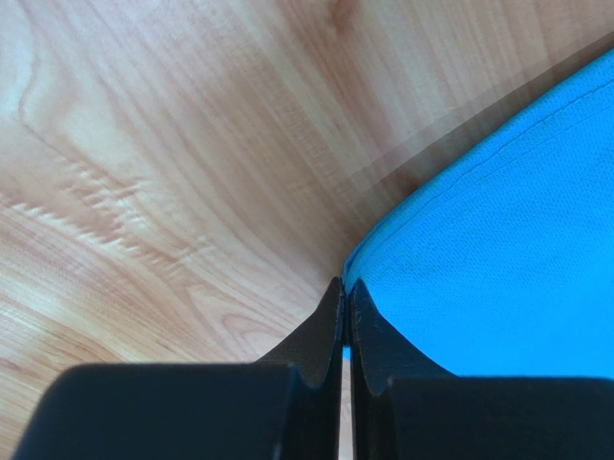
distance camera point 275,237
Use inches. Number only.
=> 5.5
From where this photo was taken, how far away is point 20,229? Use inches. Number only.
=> 5.2
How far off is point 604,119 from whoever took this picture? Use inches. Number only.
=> 4.4
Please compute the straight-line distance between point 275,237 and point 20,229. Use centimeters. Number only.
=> 7.5
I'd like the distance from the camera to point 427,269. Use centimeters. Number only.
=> 14.3
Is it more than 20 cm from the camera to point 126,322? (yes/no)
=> No.
